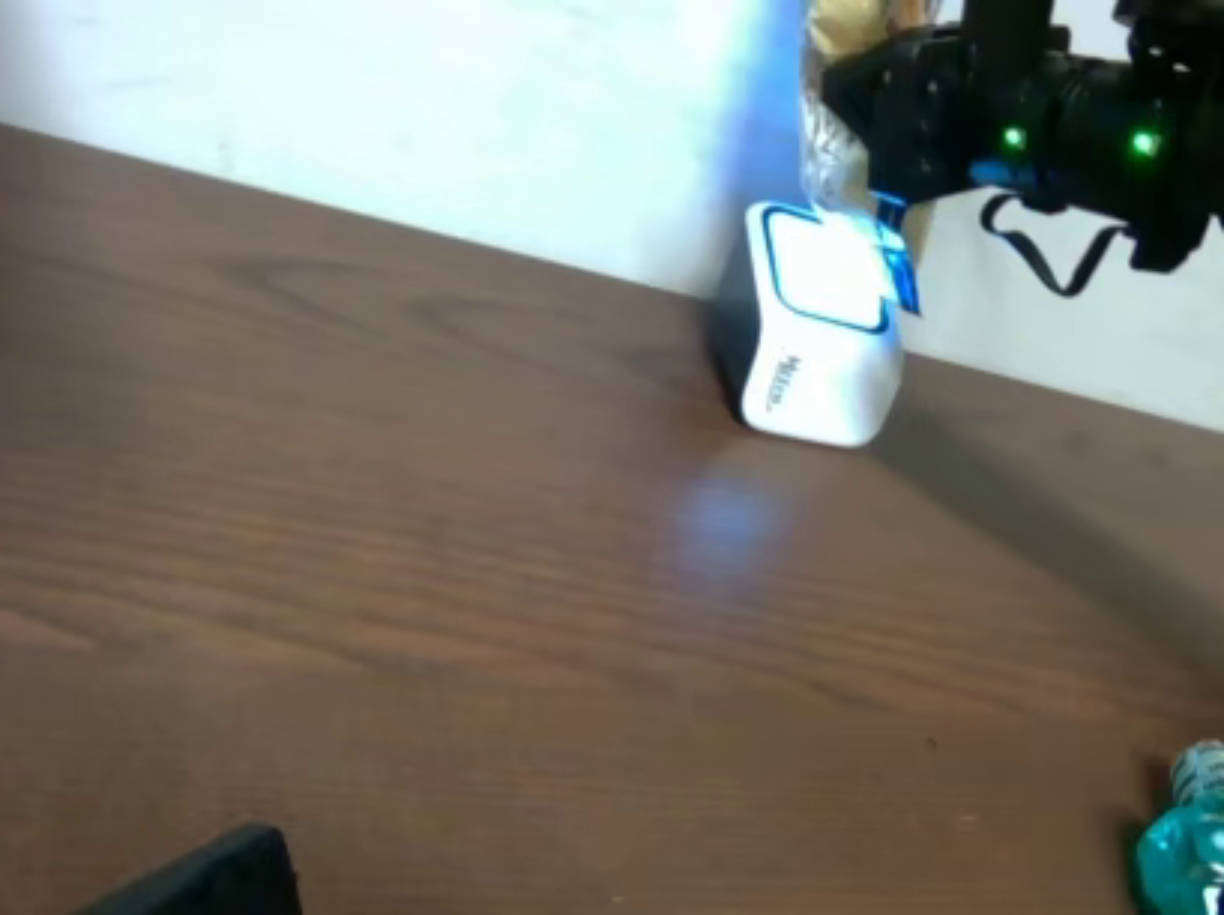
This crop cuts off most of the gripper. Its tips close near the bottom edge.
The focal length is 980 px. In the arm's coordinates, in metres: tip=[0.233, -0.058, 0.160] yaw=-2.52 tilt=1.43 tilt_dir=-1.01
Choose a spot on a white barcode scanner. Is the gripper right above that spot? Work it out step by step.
White barcode scanner: pixel (815, 354)
Where the gripper would land: below the picture
Error right in the picture ≈ 0.078 m
Error up in the picture ≈ 0.414 m
Picture right, in the arm's axes = (cos(yaw), sin(yaw)) = (cos(-2.52), sin(-2.52)) = (-0.813, -0.582)
Picture up, in the arm's axes = (-sin(yaw), cos(yaw)) = (0.582, -0.813)
Move = error right * picture right + error up * picture up = 0.078 * (-0.813, -0.582) + 0.414 * (0.582, -0.813) = (0.178, -0.382) m
Target = tip + move = (0.233, -0.058) + (0.178, -0.382) = (0.411, -0.440) m
Length of the move = sqrt(0.178^2 + (-0.382)^2) = 0.421 m
Lined up (within 0.02 m)? 0.421 >= 0.02, so no
